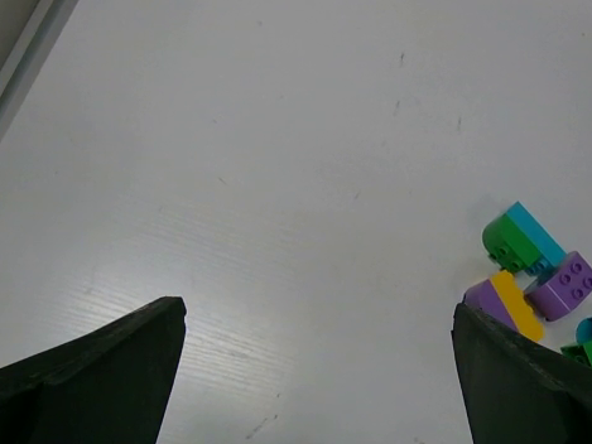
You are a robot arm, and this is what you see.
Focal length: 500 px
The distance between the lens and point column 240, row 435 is 14.3 inches.
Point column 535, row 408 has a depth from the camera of 3.2 inches.
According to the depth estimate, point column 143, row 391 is 4.8 inches from the camera.
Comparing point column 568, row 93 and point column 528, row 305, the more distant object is point column 568, row 93.
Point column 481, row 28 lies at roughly 20.6 inches from the camera.
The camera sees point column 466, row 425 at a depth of 15.1 inches.
